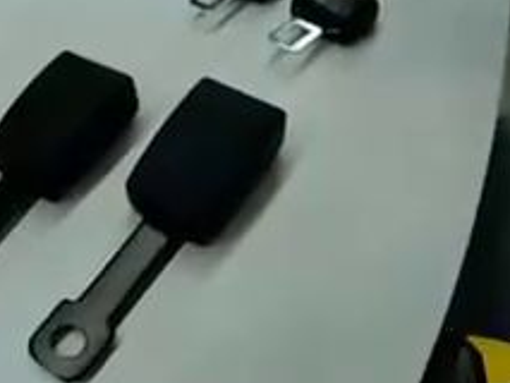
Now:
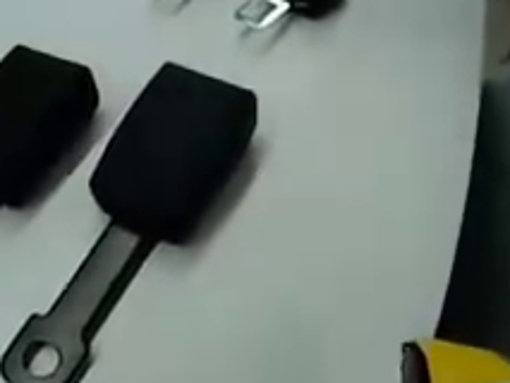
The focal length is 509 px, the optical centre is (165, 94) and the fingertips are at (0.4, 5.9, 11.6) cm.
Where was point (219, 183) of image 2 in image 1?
[245, 192]
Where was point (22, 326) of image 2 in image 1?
[52, 310]
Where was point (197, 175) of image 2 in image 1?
[226, 184]
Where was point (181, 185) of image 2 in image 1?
[210, 192]
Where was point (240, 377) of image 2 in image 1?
[255, 372]
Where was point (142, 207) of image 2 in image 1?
[172, 209]
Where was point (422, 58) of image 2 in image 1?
[443, 89]
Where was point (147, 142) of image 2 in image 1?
[181, 150]
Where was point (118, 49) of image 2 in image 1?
[157, 61]
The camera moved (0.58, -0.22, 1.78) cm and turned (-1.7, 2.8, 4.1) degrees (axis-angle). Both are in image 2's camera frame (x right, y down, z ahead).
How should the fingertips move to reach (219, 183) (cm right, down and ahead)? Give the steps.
Match in image 1: (245, 192)
Lens distortion: too large to triangulate
Depth ≈ 21.5 cm
Right of the camera = (x - centre x) × depth / focal length = (219 - 165) × 21.5 / 509 = 2.3 cm
Down from the camera = (y - centre y) × depth / focal length = (183 - 94) × 21.5 / 509 = 3.8 cm
From the fingertips = (right, down, depth) - fingertips = (2.3, 3.8, 21.5) - (0.4, 5.9, 11.6) = (1.9, -2.1, 9.9) cm
Between the fingers? no
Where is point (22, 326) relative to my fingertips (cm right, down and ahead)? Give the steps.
Match in image 1: (52, 310)
Lens distortion: too large to triangulate
Depth ≈ 18.5 cm
Right of the camera ≈ -5.8 cm
Down from the camera ≈ 9.4 cm
From the fingertips = (right, down, depth) - fingertips = (-5.8, 9.4, 18.5) - (0.4, 5.9, 11.6) = (-6.2, 3.5, 6.9) cm
Between the fingers? no
